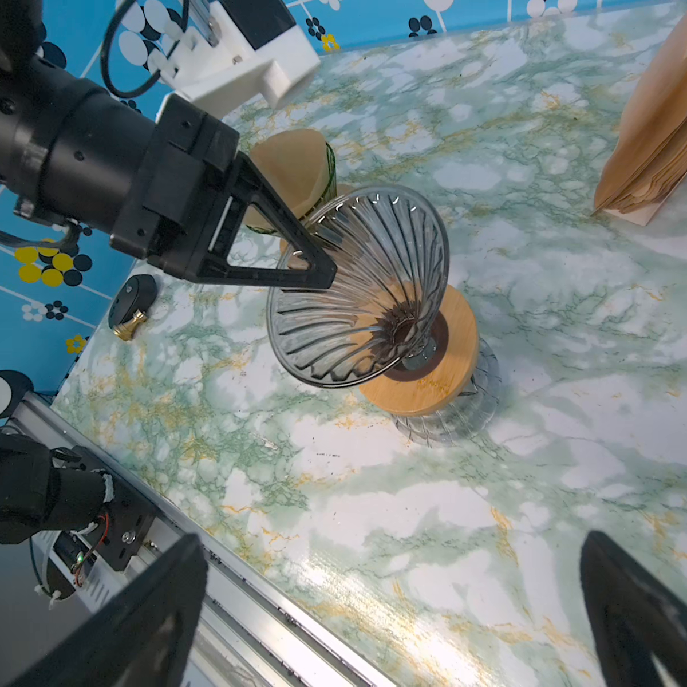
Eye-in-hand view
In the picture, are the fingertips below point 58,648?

Nope.

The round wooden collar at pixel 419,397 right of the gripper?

Yep

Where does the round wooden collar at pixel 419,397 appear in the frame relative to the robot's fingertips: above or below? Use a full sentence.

The round wooden collar at pixel 419,397 appears above the robot's fingertips in the frame.

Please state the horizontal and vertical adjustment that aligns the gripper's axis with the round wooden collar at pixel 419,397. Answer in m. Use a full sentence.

Aligning the claw with the round wooden collar at pixel 419,397 in the end effector's frame takes 0.022 metres right and 0.066 metres down.

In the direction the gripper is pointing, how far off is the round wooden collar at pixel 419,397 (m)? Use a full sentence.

The fingertips would draw level with the round wooden collar at pixel 419,397 after a forward move of 0.154 metres.

